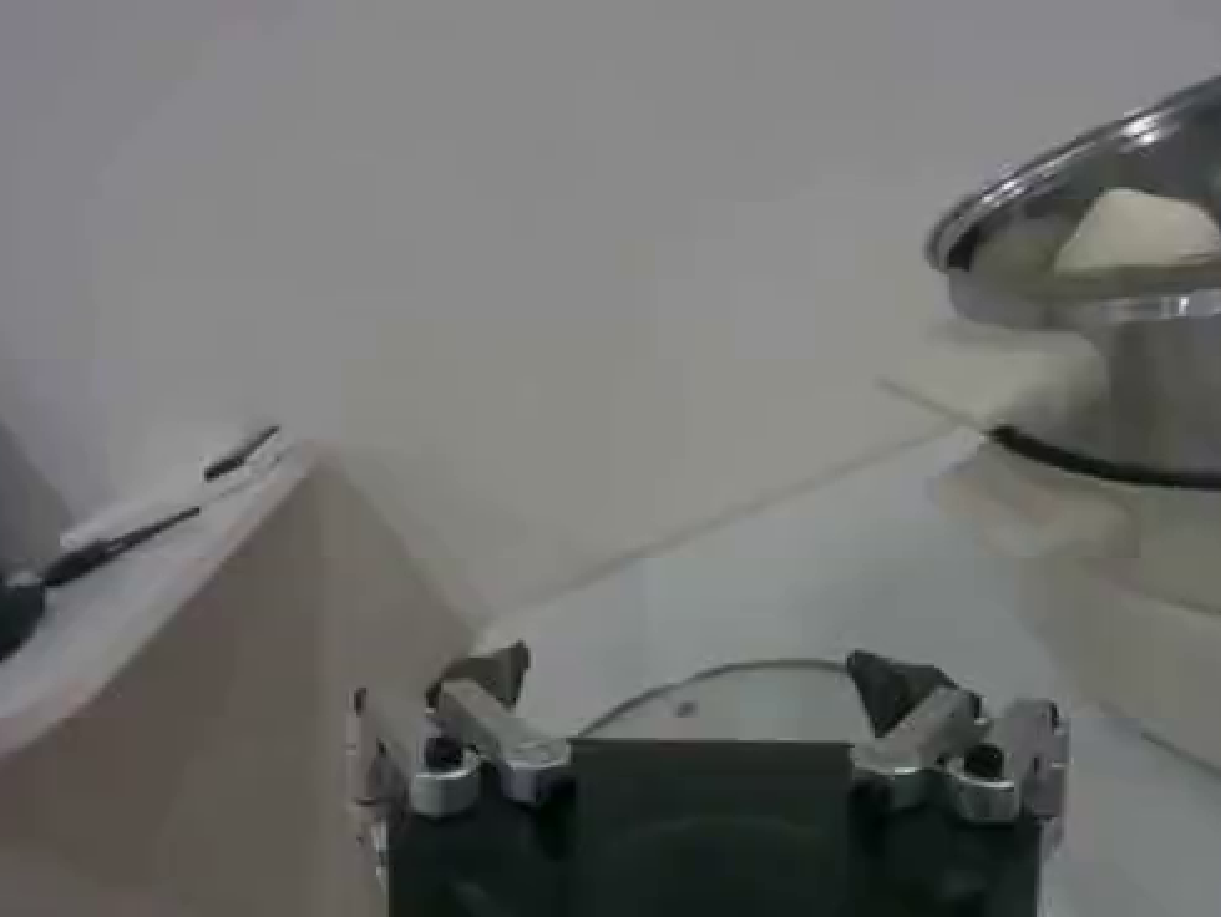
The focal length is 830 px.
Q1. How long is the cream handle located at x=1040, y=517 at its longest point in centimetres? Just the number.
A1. 7.9

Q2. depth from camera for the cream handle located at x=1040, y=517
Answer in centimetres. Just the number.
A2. 29.9

